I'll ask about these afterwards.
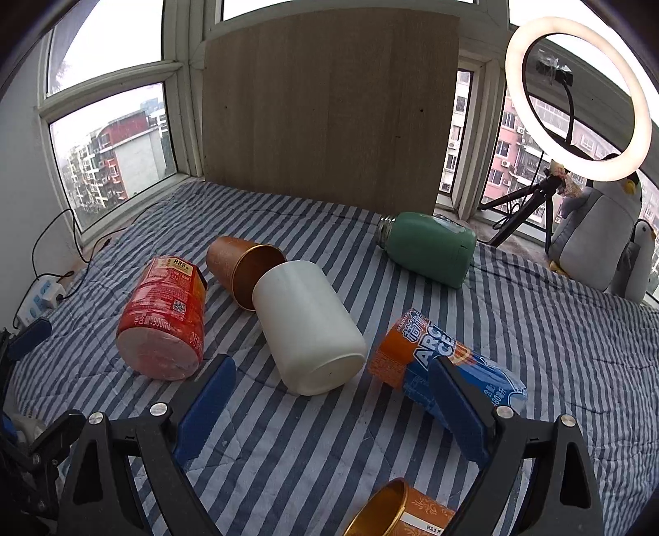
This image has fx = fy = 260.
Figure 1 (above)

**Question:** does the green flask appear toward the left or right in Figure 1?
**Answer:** right

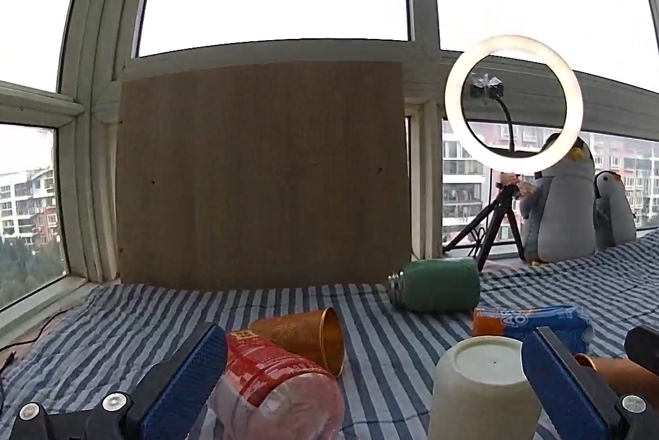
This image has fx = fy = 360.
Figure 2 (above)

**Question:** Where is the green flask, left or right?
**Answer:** right

